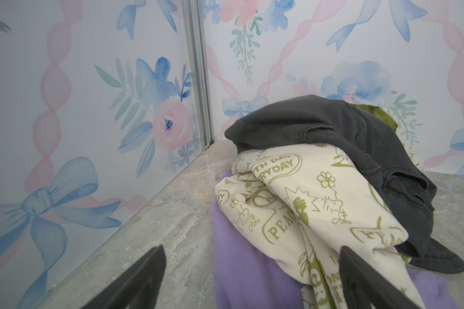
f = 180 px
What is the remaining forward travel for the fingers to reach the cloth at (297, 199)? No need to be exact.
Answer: 2 inches along the approach axis.
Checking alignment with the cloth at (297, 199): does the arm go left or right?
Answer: Right, no doubt.
